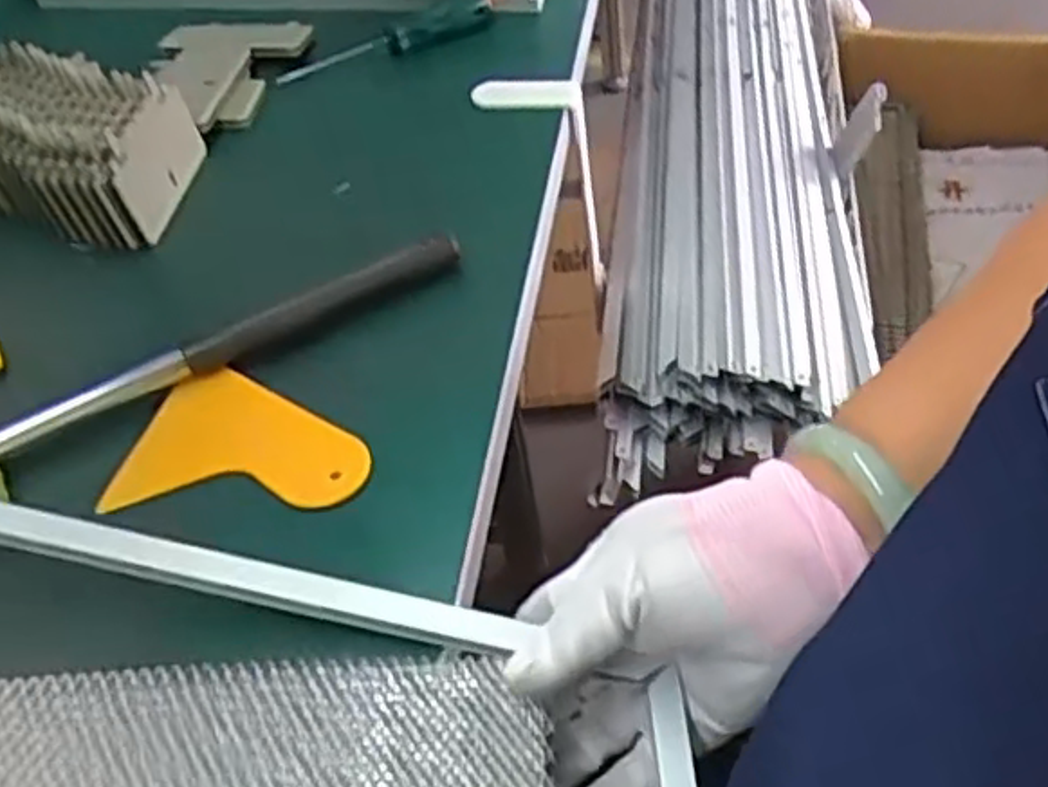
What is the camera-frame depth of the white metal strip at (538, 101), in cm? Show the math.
Edges: (473, 88), (604, 286)
Actual size across the view ≈ 14.6 cm
Size in the image = √((604 − 473)² + (286 − 88)²) = 237 px
Focal length ≈ 1030 px
Depth = focal length × actual size / size in the image = 1030 × 14.6 / 237 = 63.5 cm
